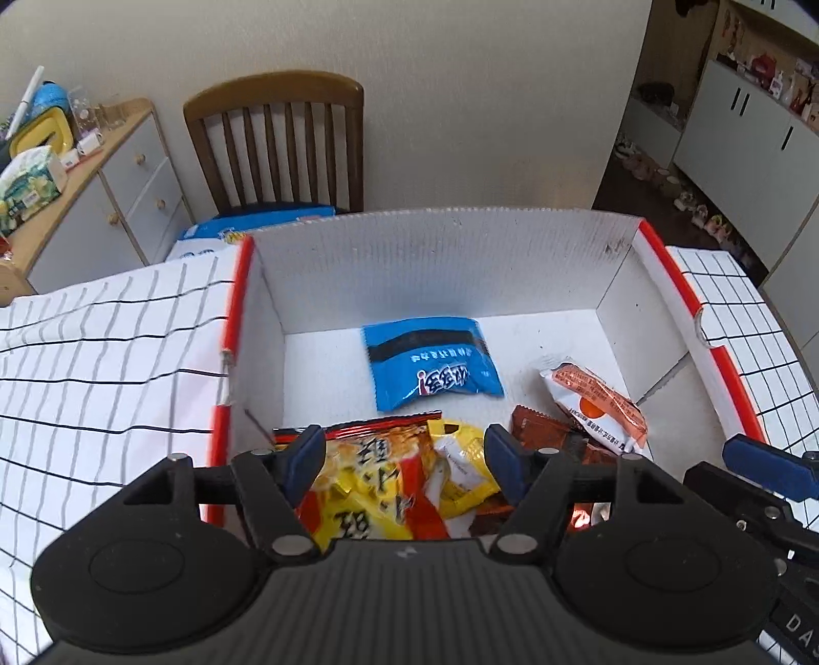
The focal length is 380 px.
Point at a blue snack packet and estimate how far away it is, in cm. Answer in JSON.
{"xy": [433, 364], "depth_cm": 25.3}
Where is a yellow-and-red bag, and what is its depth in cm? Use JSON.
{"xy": [379, 481], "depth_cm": 18.7}
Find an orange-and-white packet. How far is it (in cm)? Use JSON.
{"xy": [597, 404], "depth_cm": 21.4}
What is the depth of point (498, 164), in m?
0.99
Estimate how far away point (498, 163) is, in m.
0.99
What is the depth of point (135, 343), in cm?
28.7
